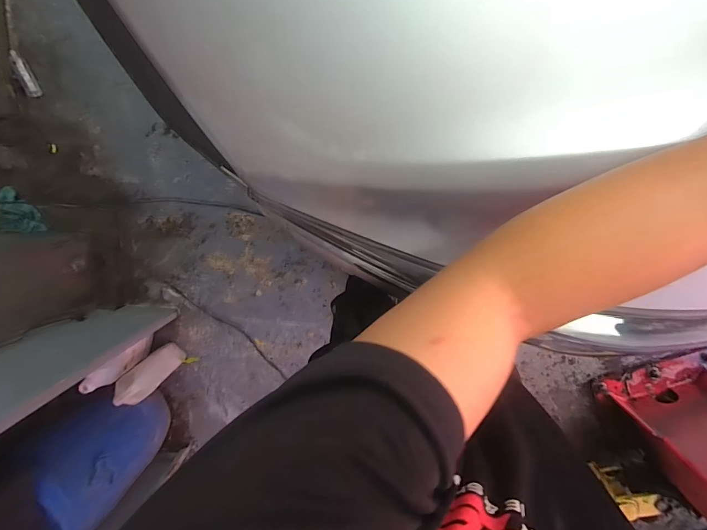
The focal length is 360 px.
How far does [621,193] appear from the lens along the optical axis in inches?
7.47

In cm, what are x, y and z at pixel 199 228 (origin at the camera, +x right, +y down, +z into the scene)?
(-57.6, -14.0, 135.7)

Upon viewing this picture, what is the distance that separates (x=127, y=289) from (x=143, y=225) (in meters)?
0.261

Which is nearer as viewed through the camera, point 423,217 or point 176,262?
point 423,217

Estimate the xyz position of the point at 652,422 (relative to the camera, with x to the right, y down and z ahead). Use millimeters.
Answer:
(1021, 537, 1221)

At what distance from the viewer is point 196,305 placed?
1425 mm

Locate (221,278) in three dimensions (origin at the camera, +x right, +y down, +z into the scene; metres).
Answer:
(-0.503, 0.049, 1.390)

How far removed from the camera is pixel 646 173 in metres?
0.185

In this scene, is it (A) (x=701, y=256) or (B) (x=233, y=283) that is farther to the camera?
(B) (x=233, y=283)

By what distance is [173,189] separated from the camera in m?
1.358

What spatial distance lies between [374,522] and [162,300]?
58.72 inches

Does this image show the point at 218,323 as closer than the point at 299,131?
No

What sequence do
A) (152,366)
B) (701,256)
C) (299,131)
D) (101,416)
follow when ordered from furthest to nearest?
(152,366) → (101,416) → (299,131) → (701,256)

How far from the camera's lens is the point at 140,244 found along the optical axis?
4.517 feet

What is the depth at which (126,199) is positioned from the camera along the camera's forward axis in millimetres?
1365

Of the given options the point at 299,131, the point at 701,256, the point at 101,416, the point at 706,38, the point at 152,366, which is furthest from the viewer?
the point at 152,366

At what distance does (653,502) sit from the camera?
46.97 inches

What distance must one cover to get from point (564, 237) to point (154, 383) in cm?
142.9

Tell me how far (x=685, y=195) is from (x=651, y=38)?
0.459m

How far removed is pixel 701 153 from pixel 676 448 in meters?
1.383

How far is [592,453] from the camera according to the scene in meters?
1.368

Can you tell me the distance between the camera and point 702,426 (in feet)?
3.715

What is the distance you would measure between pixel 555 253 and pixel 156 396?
4.998 feet
